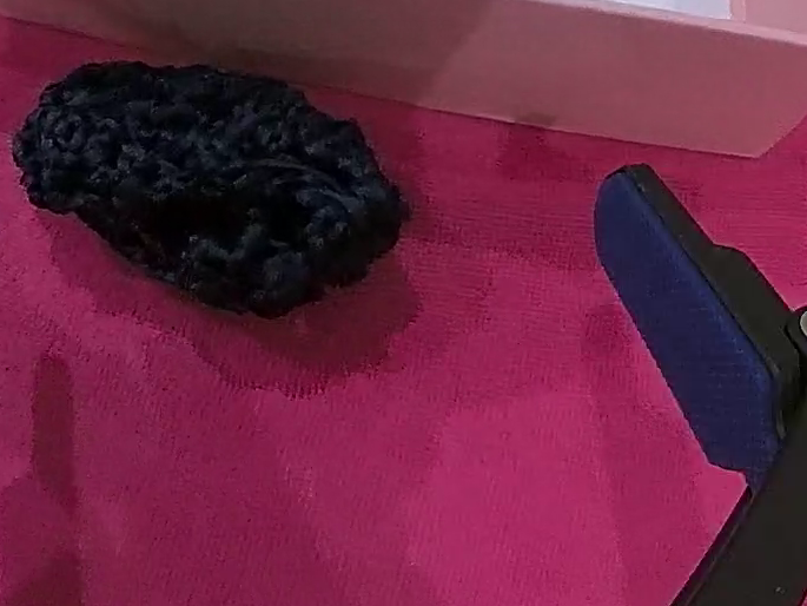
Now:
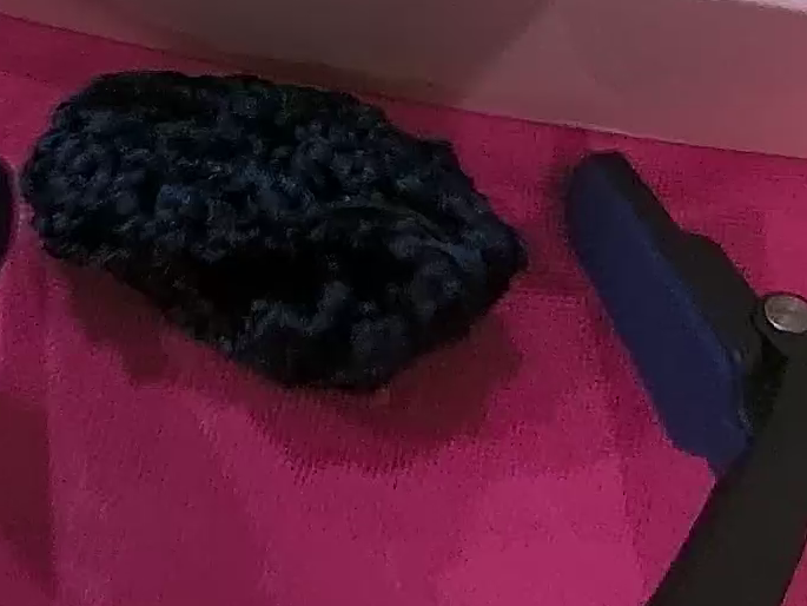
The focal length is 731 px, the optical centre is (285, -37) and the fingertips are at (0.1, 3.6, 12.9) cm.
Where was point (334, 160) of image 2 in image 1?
[258, 129]
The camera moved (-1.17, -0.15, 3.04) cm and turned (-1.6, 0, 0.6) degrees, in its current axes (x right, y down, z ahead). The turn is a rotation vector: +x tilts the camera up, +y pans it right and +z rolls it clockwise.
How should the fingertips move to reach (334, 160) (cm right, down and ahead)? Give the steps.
Match in image 1: (258, 129)
Lens distortion: small
With the camera's turn undone = (258, 129) rotated by (1.6, 0, -0.6) degrees = (260, 108)
Disparity in x = 260 − 334 = -74 px
Pixels from centre = 260 − 285 = -25 px
Depth = (focal length × move right − pixels from centre × move ahead) ÷ disparity = (731 × (-1.17) − (-25) × 3.04) ÷ (-74) = (-855.27 − (-76)) ÷ (-74) = -779.27 ÷ (-74) = 10.5 cm
Right of the camera = (x − centre x) × depth ÷ focal length = (334 − 285) × 10.5 ÷ 731 = 0.7 cm
Down from the camera = (y − centre y) × depth ÷ focal length = (160 − (-37)) × 10.5 ÷ 731 = 2.8 cm
From the fingertips = (right, down, depth) − fingertips = (0.7, 2.8, 10.5) − (0.1, 3.6, 12.9) = (0.6, -0.8, -2.4) cm
Is that point where the fingertips would close? maybe
